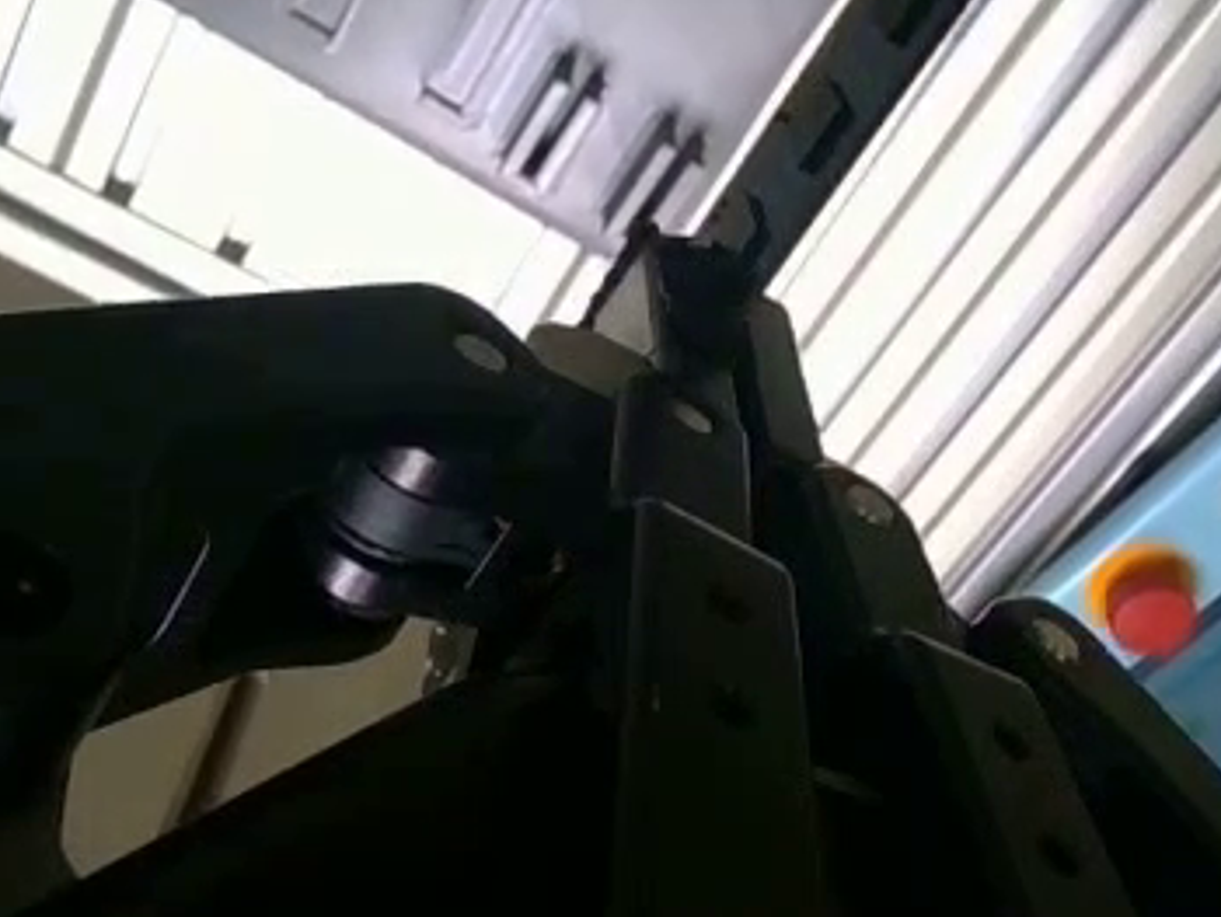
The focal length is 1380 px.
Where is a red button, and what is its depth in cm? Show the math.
Position in the image: (1152, 615)
Opposite edges: (1149, 563), (1149, 657)
Span in the image = 657 − 563 = 94 px
Real span ≈ 3.1 cm
Distance = focal length × real span / span in the image = 1380 × 3.1 / 94 = 45.5 cm
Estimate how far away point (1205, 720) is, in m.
0.496
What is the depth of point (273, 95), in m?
0.422
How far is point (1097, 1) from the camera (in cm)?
40.8
